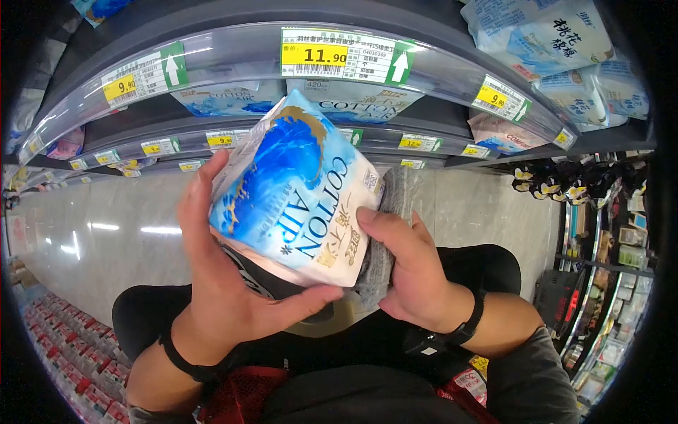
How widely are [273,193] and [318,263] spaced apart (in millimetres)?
56

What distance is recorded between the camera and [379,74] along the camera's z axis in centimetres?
13.6

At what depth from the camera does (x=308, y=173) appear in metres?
0.139

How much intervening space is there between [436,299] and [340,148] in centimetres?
15.5

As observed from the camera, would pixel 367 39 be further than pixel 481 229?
No

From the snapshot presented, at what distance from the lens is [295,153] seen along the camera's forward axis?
134 mm

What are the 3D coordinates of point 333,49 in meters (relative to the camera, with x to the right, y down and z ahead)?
(0.001, -0.102, 0.118)

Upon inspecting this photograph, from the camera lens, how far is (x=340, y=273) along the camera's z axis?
156 millimetres

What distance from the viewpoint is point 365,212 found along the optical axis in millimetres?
170

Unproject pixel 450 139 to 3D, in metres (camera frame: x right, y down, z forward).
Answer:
(0.234, -0.128, 0.375)

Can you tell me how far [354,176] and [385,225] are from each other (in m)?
0.046

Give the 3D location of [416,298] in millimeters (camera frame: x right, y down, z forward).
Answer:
(71, 81, 163)

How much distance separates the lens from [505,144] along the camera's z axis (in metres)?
0.328

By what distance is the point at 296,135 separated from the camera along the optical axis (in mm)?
138

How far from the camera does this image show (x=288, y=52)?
0.379ft

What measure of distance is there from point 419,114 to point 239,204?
1.150 ft

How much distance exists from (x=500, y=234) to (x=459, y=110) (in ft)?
3.170

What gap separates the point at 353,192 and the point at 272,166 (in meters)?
0.072

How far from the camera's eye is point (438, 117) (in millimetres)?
353
